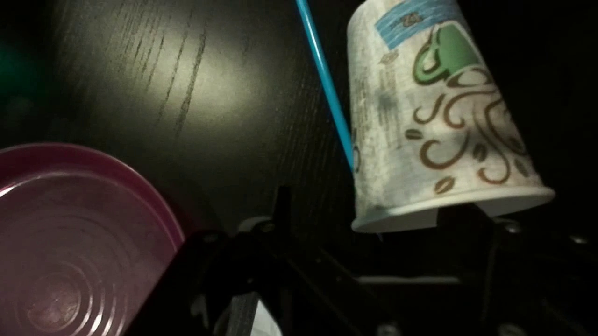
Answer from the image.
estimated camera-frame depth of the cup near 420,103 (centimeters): 14.2
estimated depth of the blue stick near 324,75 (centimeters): 22.3
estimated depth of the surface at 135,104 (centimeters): 22.7
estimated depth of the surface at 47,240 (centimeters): 21.1
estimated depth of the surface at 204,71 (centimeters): 22.9
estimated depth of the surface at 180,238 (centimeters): 18.9
